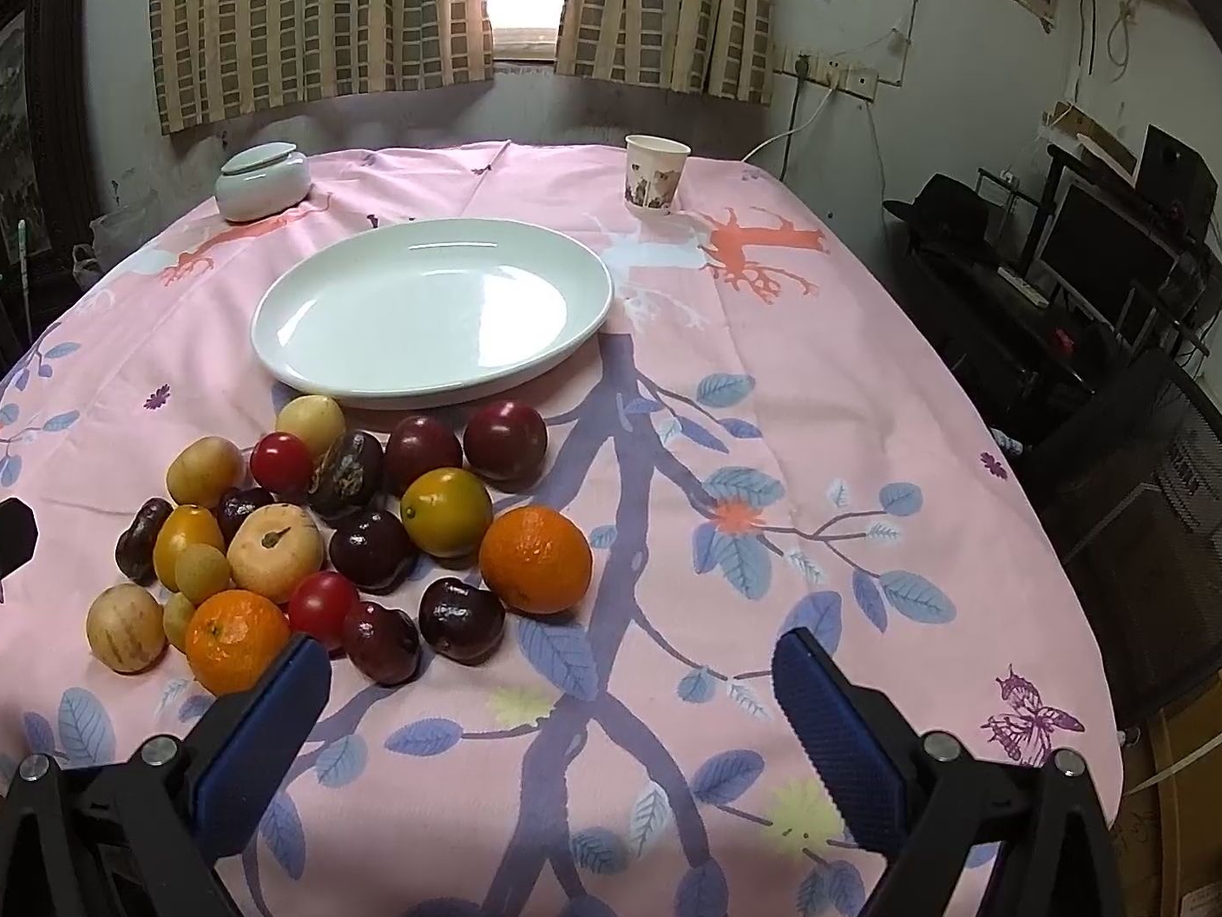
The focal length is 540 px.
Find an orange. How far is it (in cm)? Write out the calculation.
Position in the image: (533, 557)
Edges: (479, 560), (592, 560)
Apparent size = 592 - 479 = 113 px
Actual size ≈ 4.4 cm
Depth = focal length * actual size / apparent size = 540 * 4.4 / 113 = 21.0 cm
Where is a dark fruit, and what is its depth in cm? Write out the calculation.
Position in the image: (461, 619)
Edges: (420, 606), (502, 636)
Apparent size = sqrt((502 - 420)^2 + (636 - 606)^2) = 87 px
Actual size ≈ 3.4 cm
Depth = focal length * actual size / apparent size = 540 * 3.4 / 87 = 21.1 cm
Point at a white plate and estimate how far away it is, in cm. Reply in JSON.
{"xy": [451, 309], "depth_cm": 37.7}
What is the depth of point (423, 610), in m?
0.20
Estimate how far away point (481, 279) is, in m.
0.41
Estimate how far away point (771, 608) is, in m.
0.22
